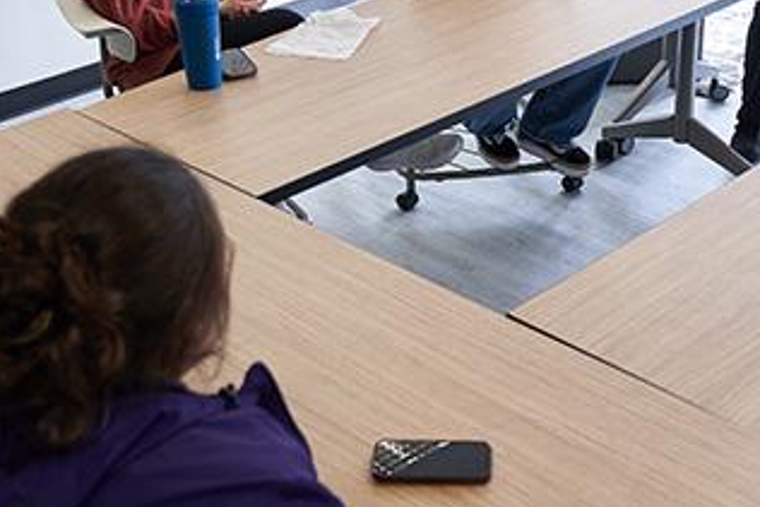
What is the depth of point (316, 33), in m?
2.770
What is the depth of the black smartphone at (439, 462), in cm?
140.1
